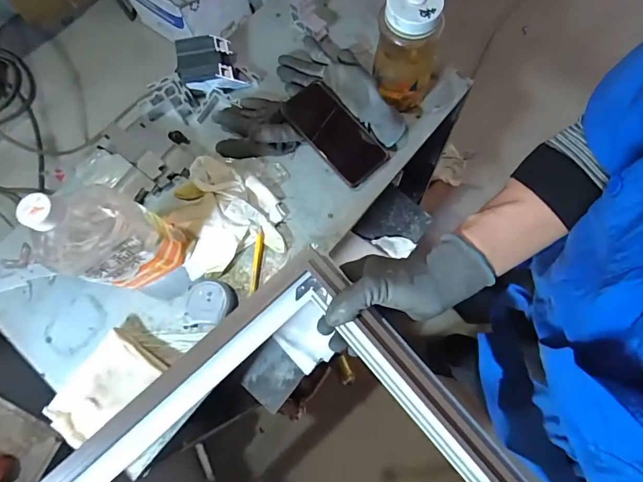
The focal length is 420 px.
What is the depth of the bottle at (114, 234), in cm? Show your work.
Endpoints: (15, 212), (188, 249)
Physical size ≈ 19.7 cm
Size in the image = √((188 - 15)² + (249 - 212)²) = 177 px
Depth = focal length · physical size / size in the image = 420 · 19.7 / 177 = 46.7 cm
